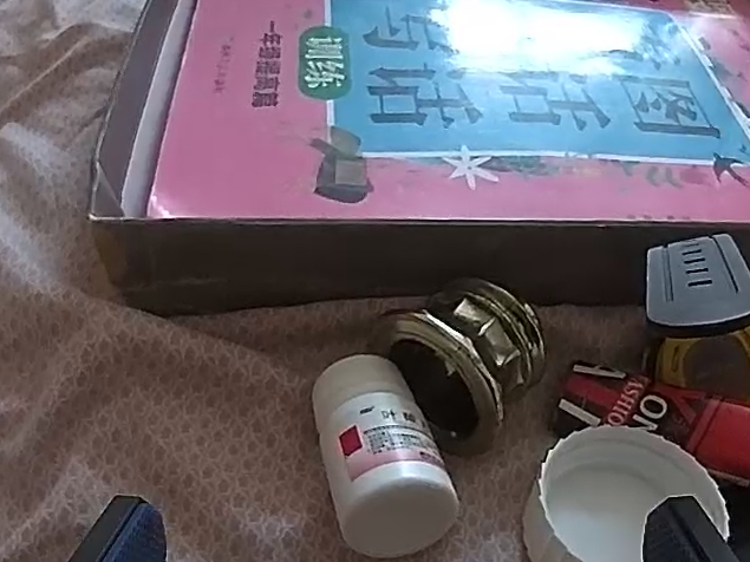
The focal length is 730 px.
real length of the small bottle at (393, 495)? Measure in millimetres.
51 millimetres.
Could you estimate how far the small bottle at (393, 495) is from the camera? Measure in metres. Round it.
0.15 metres.
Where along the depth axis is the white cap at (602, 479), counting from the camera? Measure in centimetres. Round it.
18 centimetres.
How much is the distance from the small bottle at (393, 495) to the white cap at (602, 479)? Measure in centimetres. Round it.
6 centimetres.
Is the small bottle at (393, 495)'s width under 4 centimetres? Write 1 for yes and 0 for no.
1
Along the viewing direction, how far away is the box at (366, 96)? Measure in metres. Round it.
0.26 metres.
